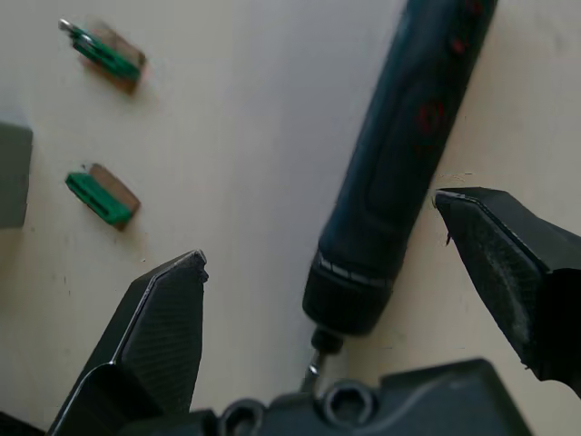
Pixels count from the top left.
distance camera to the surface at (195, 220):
20.1 centimeters
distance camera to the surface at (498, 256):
7.3 centimeters
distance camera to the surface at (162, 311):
7.9 centimeters
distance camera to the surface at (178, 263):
9.5 centimeters
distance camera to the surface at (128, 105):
21.2 centimeters
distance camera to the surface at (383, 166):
13.5 centimeters
